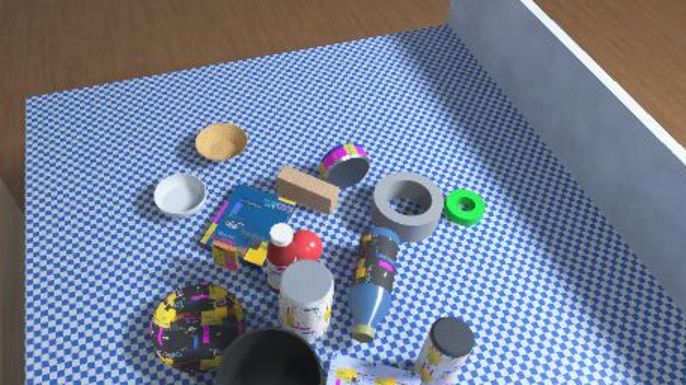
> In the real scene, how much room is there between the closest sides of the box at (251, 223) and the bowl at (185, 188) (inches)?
Approximately 1.2 in
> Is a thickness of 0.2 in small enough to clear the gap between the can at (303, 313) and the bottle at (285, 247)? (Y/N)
Y
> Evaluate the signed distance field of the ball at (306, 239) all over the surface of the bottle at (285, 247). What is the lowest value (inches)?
Approximately 0.3 in
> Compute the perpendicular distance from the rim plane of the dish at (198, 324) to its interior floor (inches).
Approximately 1.2 in
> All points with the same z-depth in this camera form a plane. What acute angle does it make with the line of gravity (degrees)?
Approximately 50°
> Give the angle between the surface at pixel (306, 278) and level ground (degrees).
Approximately 0°
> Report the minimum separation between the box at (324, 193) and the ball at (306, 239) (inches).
Approximately 2.7 in
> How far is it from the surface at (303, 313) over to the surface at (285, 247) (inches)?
Approximately 3.7 in
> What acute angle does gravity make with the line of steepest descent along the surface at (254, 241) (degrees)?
Approximately 90°
